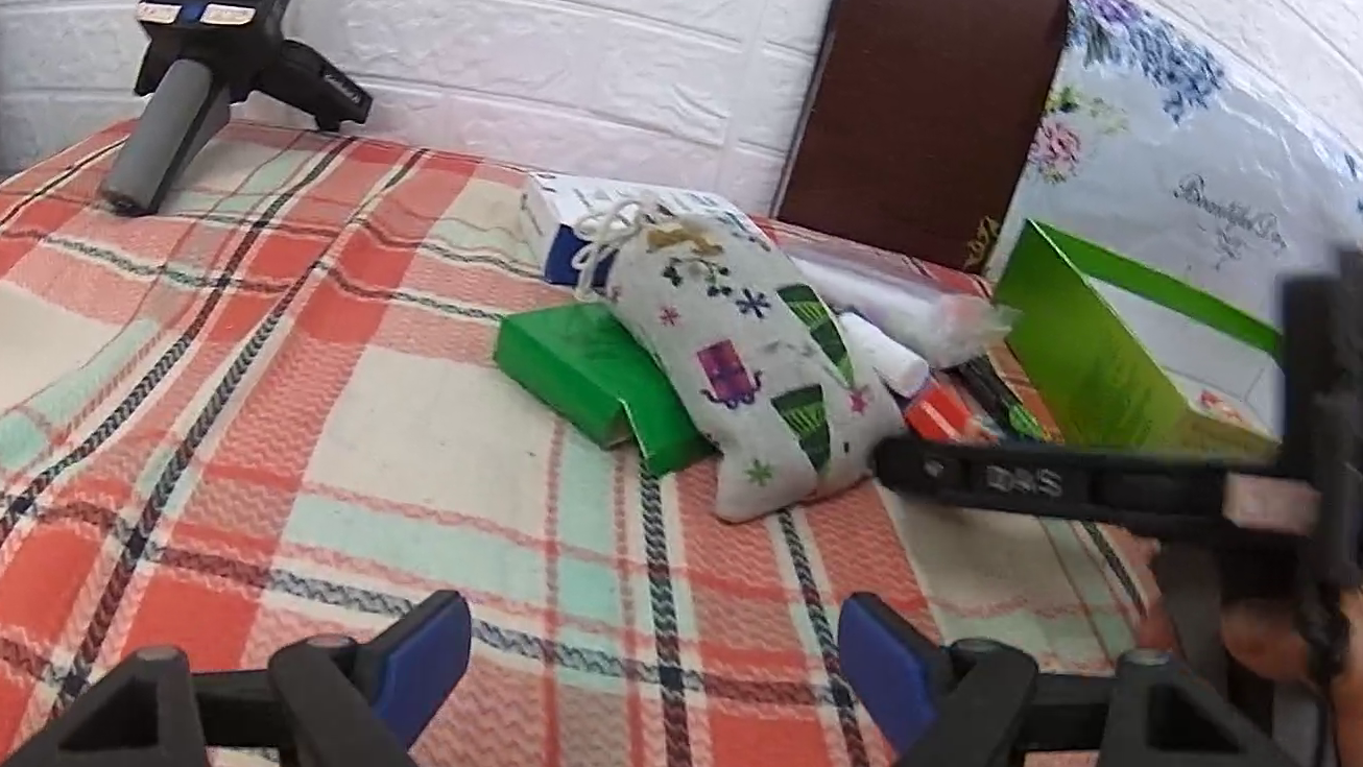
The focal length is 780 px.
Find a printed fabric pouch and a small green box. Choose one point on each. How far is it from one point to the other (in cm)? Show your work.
Printed fabric pouch: pixel (757, 378), depth ≈ 25.6 cm
Small green box: pixel (590, 367), depth ≈ 26.4 cm
Offset in the image plane ≈ 5.6 cm
Depth offset = 26.4 − 25.6 = 0.8 cm
Distance = √(offset in the image plane² + depth offset²) = √(5.6² + 0.8²) = 5.7 cm
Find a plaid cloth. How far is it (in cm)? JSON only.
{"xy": [151, 399], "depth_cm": 22.8}
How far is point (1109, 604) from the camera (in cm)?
25.7
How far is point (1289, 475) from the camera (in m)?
0.146
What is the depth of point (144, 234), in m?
0.310
